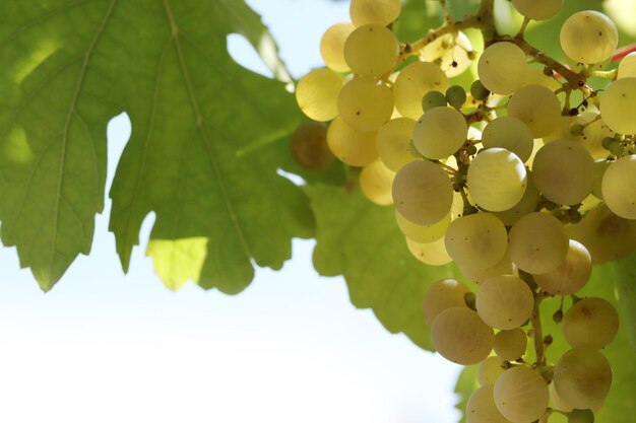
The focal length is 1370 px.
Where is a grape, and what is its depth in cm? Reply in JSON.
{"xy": [564, 171], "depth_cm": 30.1}
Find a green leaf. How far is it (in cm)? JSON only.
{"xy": [373, 260], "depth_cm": 42.1}
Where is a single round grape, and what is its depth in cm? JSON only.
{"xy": [423, 192], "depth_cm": 30.4}
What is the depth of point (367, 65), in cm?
34.6
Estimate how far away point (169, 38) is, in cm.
41.5
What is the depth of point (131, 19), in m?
0.408
